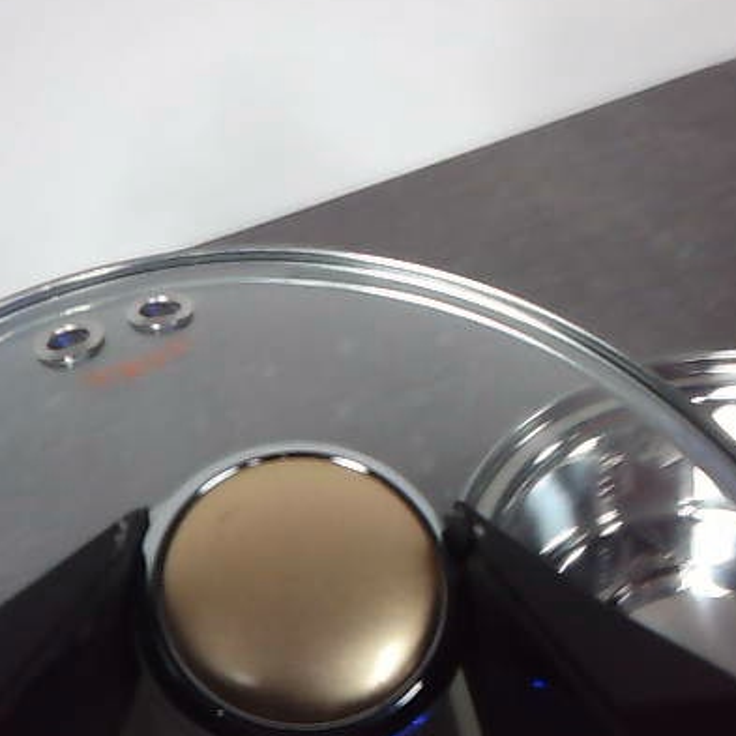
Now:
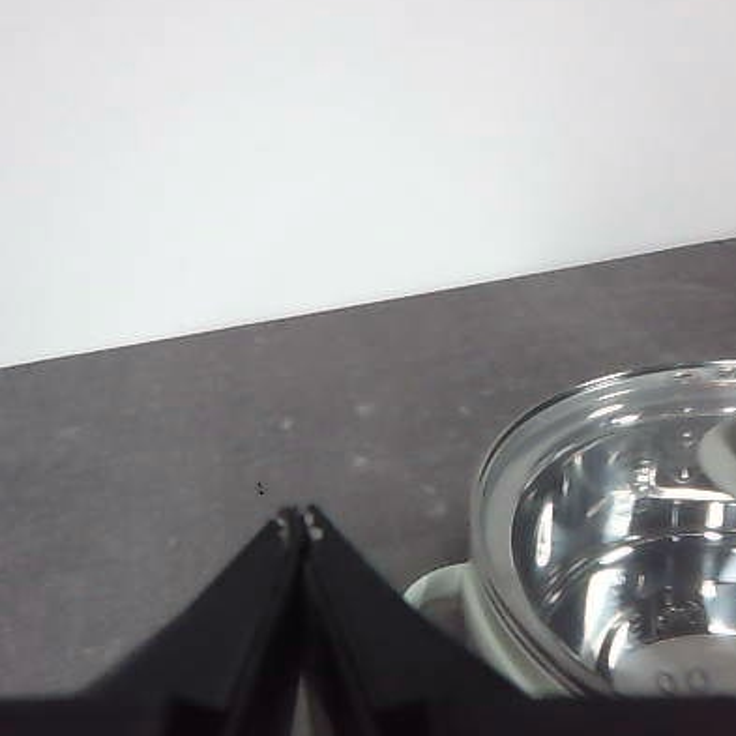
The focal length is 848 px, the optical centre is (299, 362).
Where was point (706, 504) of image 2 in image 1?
[689, 483]
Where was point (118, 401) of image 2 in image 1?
hidden
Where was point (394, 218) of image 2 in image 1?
[358, 102]
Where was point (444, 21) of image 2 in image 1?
out of view
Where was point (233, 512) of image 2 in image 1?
hidden
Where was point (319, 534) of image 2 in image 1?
on the gripper
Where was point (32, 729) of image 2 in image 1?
on the gripper
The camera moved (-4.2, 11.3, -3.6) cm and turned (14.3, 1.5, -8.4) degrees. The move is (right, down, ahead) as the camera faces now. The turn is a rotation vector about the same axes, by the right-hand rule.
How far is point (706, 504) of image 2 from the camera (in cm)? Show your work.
In image 1: (689, 483)
Lens distortion: small
With the camera's turn undone = (689, 483) rotated by (-14.3, -1.5, 8.4) degrees = (653, 768)
Parallax in y = 768 − 504 = 264 px
Pixels from centre = 768 − 362 = 406 px
Depth = (focal length × move down − pixels from centre × move ahead) ÷ parallax = (848 × 11.3 − 406 × (-3.6)) ÷ 264 = (9582.4 − (-1461.6)) ÷ 264 = 11044 ÷ 264 = 41.8 cm
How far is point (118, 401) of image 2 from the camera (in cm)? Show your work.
In image 1: hidden, so can't triangulate
Estimated depth ≈ 76.1 cm
